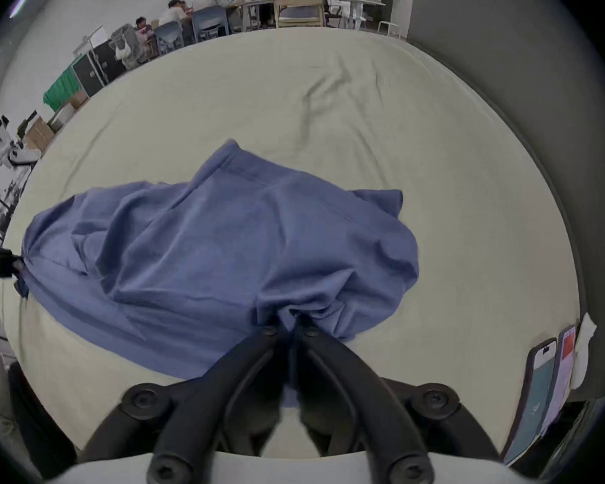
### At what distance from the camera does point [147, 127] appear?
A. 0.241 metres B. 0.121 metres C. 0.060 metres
A

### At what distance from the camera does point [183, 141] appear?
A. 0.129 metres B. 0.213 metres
B

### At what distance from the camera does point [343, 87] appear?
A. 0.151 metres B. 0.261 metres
B

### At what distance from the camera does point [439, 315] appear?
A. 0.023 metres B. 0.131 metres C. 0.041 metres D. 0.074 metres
B

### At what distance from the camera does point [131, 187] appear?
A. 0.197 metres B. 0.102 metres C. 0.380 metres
A

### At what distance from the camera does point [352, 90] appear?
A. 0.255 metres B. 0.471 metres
A

